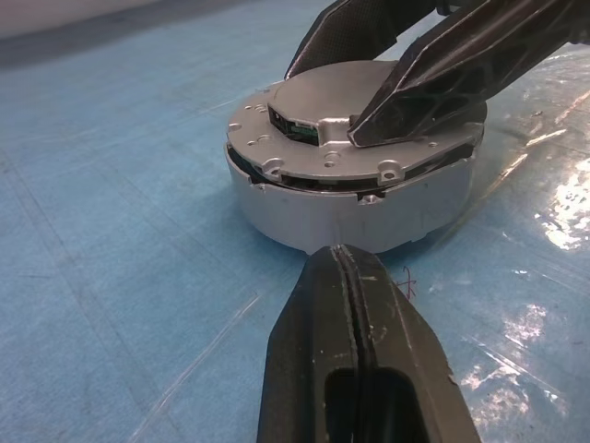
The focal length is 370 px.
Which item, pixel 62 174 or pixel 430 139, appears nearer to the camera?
pixel 430 139

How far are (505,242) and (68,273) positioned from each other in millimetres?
167

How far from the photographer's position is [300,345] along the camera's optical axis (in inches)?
2.48

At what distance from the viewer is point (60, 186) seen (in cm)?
19.0

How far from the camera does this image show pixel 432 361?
0.060m

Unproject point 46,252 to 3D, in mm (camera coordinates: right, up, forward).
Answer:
(-106, -12, 151)

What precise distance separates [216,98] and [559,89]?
22.3 centimetres

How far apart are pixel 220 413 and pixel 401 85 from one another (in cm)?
10.2

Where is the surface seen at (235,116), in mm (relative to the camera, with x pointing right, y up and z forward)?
(-23, 41, 139)

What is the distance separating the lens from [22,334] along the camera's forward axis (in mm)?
121

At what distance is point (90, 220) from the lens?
0.542ft

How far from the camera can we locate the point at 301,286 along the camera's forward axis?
79 mm

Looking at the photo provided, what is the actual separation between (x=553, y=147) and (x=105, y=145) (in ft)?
0.811

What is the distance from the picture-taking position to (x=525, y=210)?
0.470 ft

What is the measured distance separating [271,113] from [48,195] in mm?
135

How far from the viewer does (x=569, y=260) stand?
0.403 ft

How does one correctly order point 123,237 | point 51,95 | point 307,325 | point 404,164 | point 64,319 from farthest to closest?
point 51,95
point 123,237
point 64,319
point 404,164
point 307,325

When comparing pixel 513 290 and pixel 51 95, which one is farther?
pixel 51 95

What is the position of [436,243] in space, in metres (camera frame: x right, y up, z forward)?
(0.052, -0.007, 0.134)

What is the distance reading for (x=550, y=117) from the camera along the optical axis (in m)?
0.196

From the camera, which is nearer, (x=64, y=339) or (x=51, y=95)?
(x=64, y=339)

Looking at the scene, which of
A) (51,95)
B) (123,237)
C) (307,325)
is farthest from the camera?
(51,95)

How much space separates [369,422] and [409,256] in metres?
0.079
